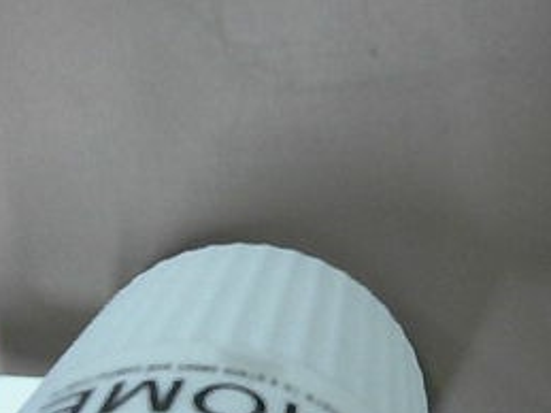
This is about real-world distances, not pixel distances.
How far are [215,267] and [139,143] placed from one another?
0.04 metres

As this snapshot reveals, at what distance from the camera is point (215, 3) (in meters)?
0.21

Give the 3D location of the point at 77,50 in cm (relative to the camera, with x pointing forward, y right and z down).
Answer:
(22.2, -4.3, -3.4)

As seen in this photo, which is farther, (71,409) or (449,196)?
(449,196)

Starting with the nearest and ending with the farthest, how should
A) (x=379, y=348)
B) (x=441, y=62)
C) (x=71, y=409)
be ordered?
(x=71, y=409) → (x=379, y=348) → (x=441, y=62)

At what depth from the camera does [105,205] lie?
0.23m

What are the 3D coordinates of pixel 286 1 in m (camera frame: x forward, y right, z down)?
(0.211, 0.002, -0.043)

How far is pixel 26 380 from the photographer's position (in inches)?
8.57

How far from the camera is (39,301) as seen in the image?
24.2cm

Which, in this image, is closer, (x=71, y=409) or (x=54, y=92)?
(x=71, y=409)

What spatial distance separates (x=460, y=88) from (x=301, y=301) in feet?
0.20

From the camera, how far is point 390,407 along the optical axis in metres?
0.17

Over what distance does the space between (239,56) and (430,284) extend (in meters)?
0.07

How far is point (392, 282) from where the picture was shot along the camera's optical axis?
8.82 inches

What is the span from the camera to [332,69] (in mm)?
213

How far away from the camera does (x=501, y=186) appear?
21.3 centimetres

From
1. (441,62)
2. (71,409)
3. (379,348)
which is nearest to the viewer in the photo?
(71,409)

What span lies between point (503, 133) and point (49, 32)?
10.0cm

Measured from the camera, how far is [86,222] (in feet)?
0.77

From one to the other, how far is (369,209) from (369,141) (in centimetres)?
1.6

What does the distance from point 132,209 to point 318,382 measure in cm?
9.1

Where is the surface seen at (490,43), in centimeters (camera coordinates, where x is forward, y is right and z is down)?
(20.5, 4.5, -3.4)
